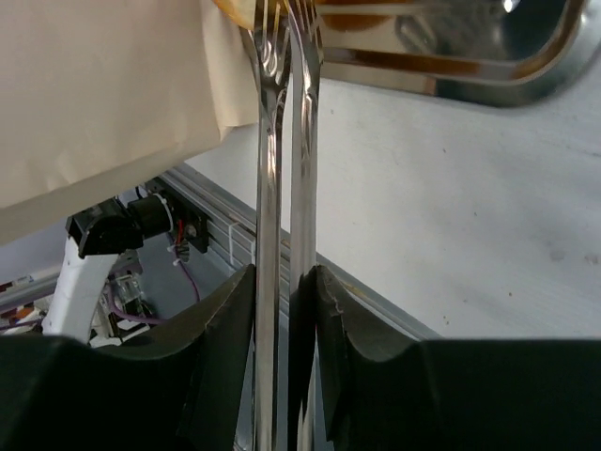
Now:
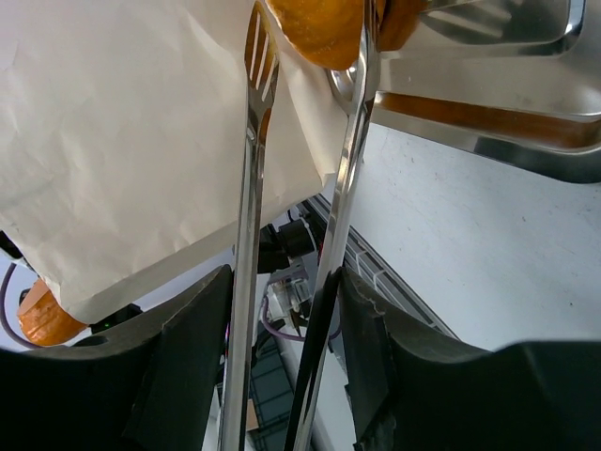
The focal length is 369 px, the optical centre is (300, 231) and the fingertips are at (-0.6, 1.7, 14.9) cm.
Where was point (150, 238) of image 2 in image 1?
[15, 166]
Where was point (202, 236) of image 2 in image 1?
[87, 175]
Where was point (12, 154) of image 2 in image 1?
out of view
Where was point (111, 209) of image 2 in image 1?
out of view
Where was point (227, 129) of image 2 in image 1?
[136, 49]
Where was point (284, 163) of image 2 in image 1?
[188, 107]
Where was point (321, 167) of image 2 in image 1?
[223, 119]
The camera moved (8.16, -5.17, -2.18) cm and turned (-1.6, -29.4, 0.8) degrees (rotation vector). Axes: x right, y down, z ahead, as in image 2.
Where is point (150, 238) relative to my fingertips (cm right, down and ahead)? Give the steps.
Same point in image 1: (15, 166)
Lens distortion: small
With the camera's turn undone = (15, 166) rotated by (1.6, 29.4, -0.8) degrees = (245, 171)
Disparity in x = 245 − 150 = 95 px
Pixels from centre = 245 − 300 = -55 px
Depth = (focal length × move right − pixels from centre × move ahead) ÷ disparity = (369 × 8.16 − (-55) × (-2.18)) ÷ 95 = (3011.04 − 119.9) ÷ 95 = 2891.14 ÷ 95 = 30.4 cm
Right of the camera = (x − centre x) × depth ÷ focal length = (150 − 300) × 30.4 ÷ 369 = -12.4 cm
Down from the camera = (y − centre y) × depth ÷ focal length = (238 − 231) × 30.4 ÷ 369 = 0.6 cm
From the fingertips = (right, down, depth) − fingertips = (-12.4, 0.6, 30.4) − (-0.6, 1.7, 14.9) = (-11.8, -1.1, 15.5) cm
Between the fingers? no
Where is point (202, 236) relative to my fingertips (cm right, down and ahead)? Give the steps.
Same point in image 1: (87, 175)
Lens distortion: small
With the camera's turn undone = (87, 175) rotated by (1.6, 29.4, -0.8) degrees = (295, 174)
Disparity in x = 295 − 202 = 93 px
Pixels from centre = 295 − 300 = -5 px
Depth = (focal length × move right − pixels from centre × move ahead) ÷ disparity = (369 × 8.16 − (-5) × (-2.18)) ÷ 93 = (3011.04 − 10.9) ÷ 93 = 3000.14 ÷ 93 = 32.3 cm
Right of the camera = (x − centre x) × depth ÷ focal length = (202 − 300) × 32.3 ÷ 369 = -8.6 cm
Down from the camera = (y − centre y) × depth ÷ focal length = (236 − 231) × 32.3 ÷ 369 = 0.4 cm
From the fingertips = (right, down, depth) − fingertips = (-8.6, 0.4, 32.3) − (-0.6, 1.7, 14.9) = (-8.0, -1.3, 17.4) cm
Between the fingers? no
